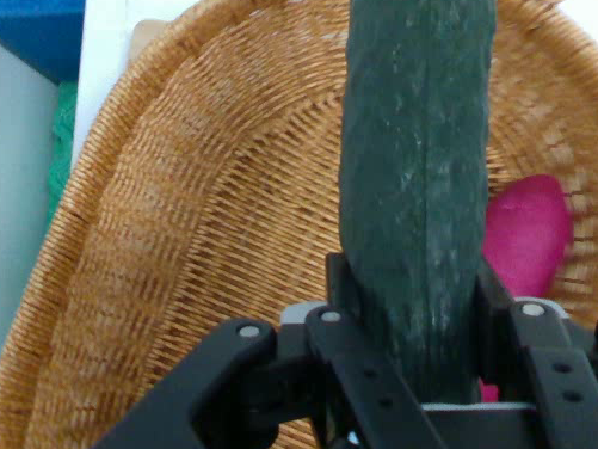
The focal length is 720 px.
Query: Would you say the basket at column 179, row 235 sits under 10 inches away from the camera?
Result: no
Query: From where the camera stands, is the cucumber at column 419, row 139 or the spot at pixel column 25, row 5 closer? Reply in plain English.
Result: When the cucumber at column 419, row 139 and the spot at pixel column 25, row 5 are compared by distance to the camera, the closer is the cucumber at column 419, row 139.
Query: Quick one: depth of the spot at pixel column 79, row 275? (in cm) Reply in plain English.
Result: In this image, the depth of the spot at pixel column 79, row 275 is roughly 34.7 centimetres.
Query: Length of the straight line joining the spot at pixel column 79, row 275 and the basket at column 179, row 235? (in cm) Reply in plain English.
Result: The distance of the spot at pixel column 79, row 275 from the basket at column 179, row 235 is about 5.9 centimetres.
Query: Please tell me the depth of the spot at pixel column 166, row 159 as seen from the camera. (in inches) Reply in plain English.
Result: Seen from the camera, the spot at pixel column 166, row 159 lies at a depth of 14.8 inches.
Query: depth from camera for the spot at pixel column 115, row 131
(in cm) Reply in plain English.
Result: The spot at pixel column 115, row 131 appears at a camera distance of 33.7 centimetres.
